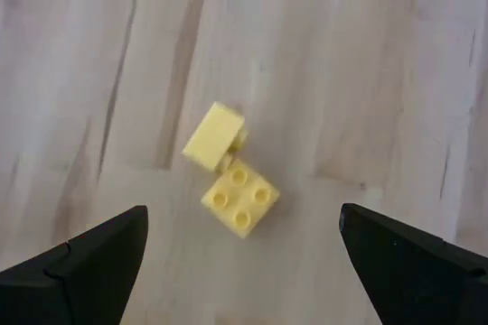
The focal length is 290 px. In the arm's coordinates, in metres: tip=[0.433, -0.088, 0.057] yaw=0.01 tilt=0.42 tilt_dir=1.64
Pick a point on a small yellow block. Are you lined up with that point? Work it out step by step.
Small yellow block: pixel (240, 197)
Where the gripper would land: (239, 206)
Gap right in the image ~ 0.001 m
Gap up in the image ~ 0.005 m
Image right, in the arm's axes = (cos(yaw), sin(yaw)) = (cos(0.01), sin(0.01)) = (1.000, 0.010)
Image up, in the arm's axes = (-sin(yaw), cos(yaw)) = (-0.010, 1.000)
Move = gap right * image right + gap up * image up = 0.001 * (1.000, 0.010) + 0.005 * (-0.010, 1.000) = (0.001, 0.005) m
New position = tip + move = (0.433, -0.088) + (0.001, 0.005) = (0.434, -0.083) m
Length of the move = sqrt(0.001**2 + 0.005**2) = 0.005 m
Lined up (within 0.02 m)? 0.005 < 0.02, so yes
